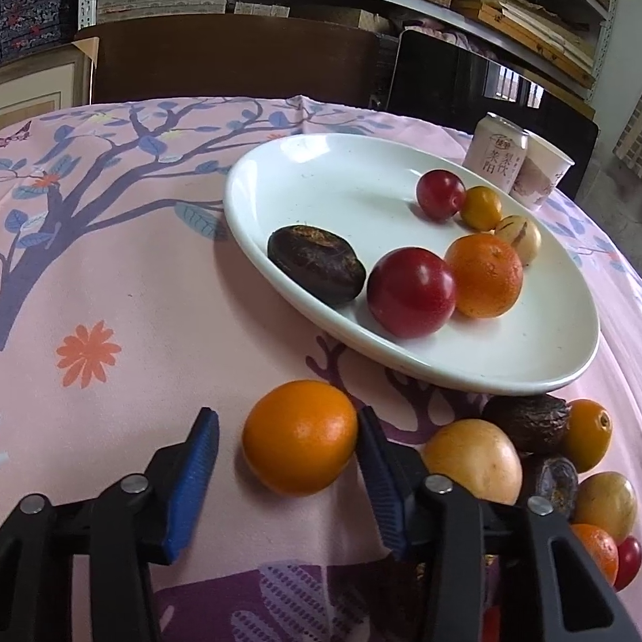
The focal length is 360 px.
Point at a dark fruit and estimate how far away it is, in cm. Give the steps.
Position in the image: (311, 255)
Endpoints: (275, 231), (361, 290)
Apparent size = √((361 - 275)² + (290 - 231)²) = 104 px
Actual size ≈ 4.8 cm
Distance from the camera = focal length · actual size / apparent size = 360 · 4.8 / 104 = 16.6 cm
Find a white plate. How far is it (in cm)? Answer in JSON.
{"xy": [349, 185], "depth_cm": 26.2}
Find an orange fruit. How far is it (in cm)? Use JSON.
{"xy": [486, 268], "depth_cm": 15.6}
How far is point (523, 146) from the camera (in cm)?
28.2
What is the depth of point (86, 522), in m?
0.066
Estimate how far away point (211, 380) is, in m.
0.142
